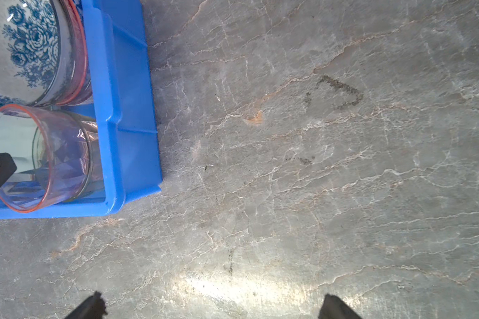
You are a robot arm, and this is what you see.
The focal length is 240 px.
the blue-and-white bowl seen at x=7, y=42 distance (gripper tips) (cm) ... 31.1
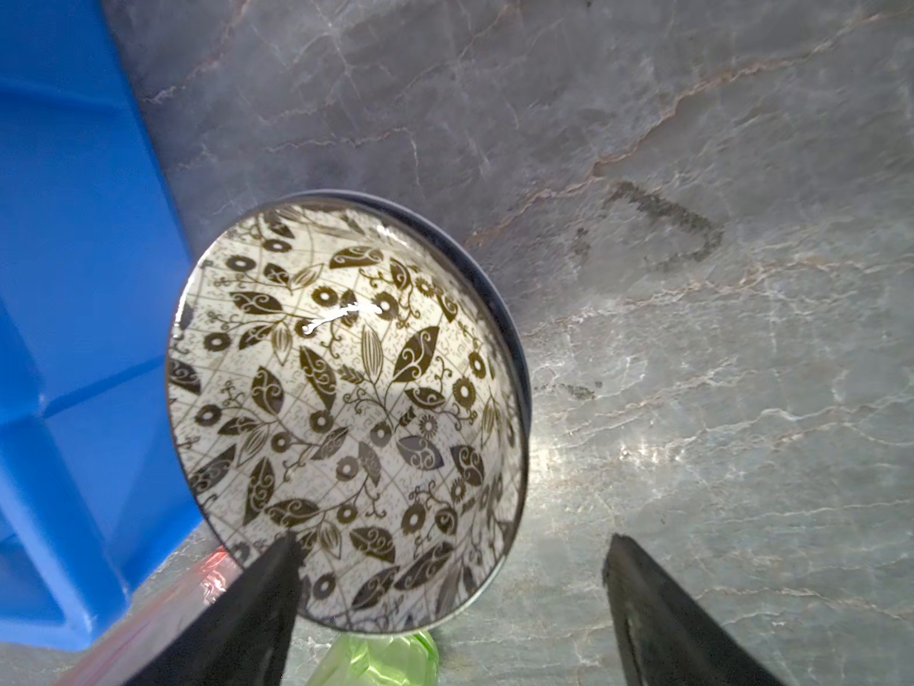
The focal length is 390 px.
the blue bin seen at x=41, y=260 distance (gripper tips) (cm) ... 15.3
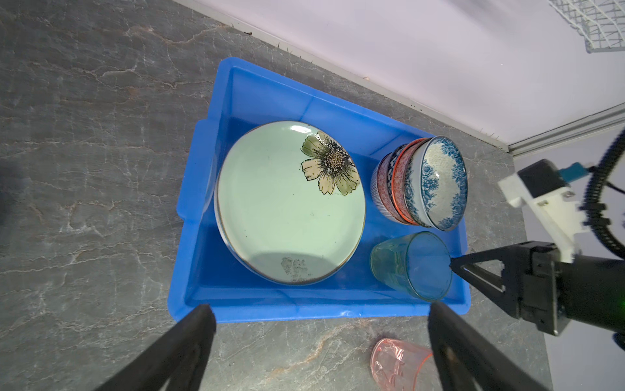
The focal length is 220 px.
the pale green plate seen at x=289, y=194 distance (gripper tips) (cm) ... 21.0
